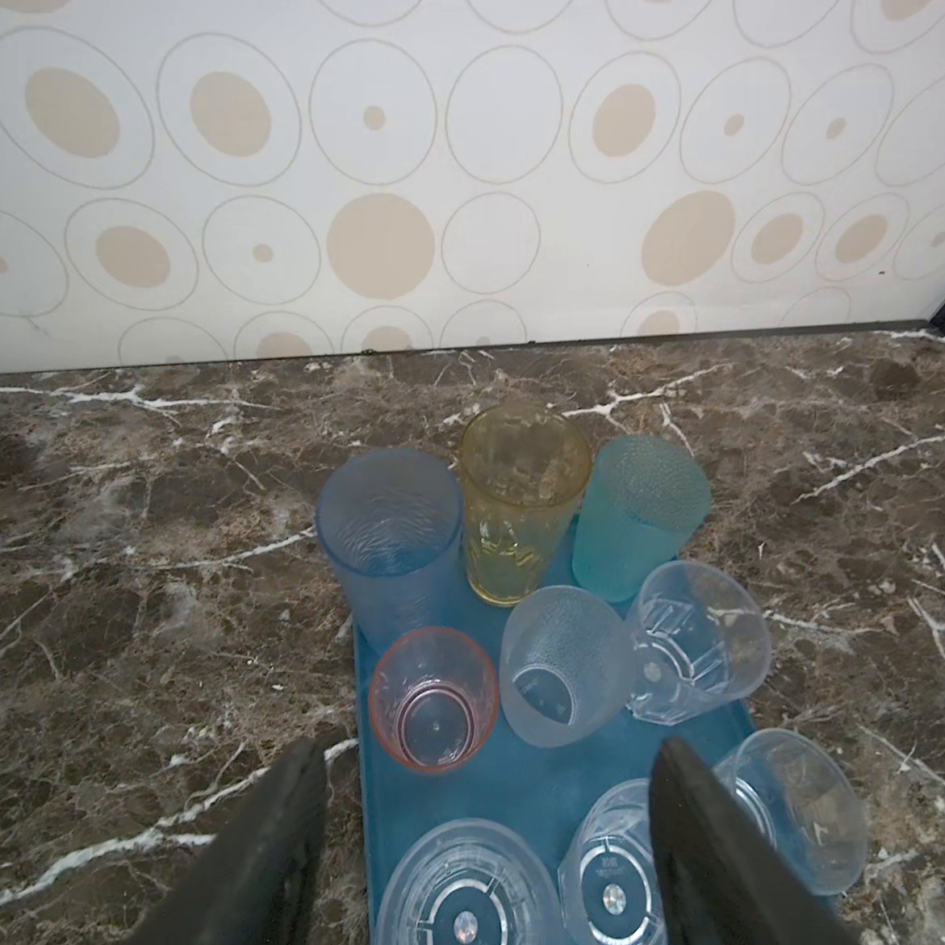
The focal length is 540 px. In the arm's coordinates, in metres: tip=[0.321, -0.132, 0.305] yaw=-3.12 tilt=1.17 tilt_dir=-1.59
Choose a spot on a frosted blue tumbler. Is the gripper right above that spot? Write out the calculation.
Frosted blue tumbler: pixel (418, 503)
Spot straight below the gripper: (431, 905)
Offset right in the picture ≈ -0.020 m
Offset up in the picture ≈ 0.168 m
Picture right, in the arm's axes = (cos(yaw), sin(yaw)) = (cos(-3.12), sin(-3.12)) = (-1.000, -0.022)
Picture up, in the arm's axes = (-sin(yaw), cos(yaw)) = (0.022, -1.000)
Move = offset right · picture right + offset up · picture up = -0.020 · (-1.000, -0.022) + 0.168 · (0.022, -1.000) = (0.024, -0.168) m
New position = tip + move = (0.321, -0.132) + (0.024, -0.168) = (0.345, -0.300) m
Distance to move = √(0.024² + (-0.168)²) = 0.170 m
Lined up (within 0.02 m)? 0.170 ≥ 0.02, so no
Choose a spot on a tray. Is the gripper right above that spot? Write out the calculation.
Tray: pixel (525, 785)
Spot straight below the gripper: (431, 905)
Offset right in the picture ≈ 0.059 m
Offset up in the picture ≈ 0.060 m
Picture right, in the arm's axes = (cos(yaw), sin(yaw)) = (cos(-3.12), sin(-3.12)) = (-1.000, -0.022)
Picture up, in the arm's axes = (-sin(yaw), cos(yaw)) = (0.022, -1.000)
Move = offset right · picture right + offset up · picture up = 0.059 · (-1.000, -0.022) + 0.060 · (0.022, -1.000) = (-0.058, -0.061) m
New position = tip + move = (0.321, -0.132) + (-0.058, -0.061) = (0.263, -0.193) m
Distance to move = √((-0.058)² + (-0.061)²) = 0.084 m
Lined up (within 0.02 m)? 0.084 ≥ 0.02, so no
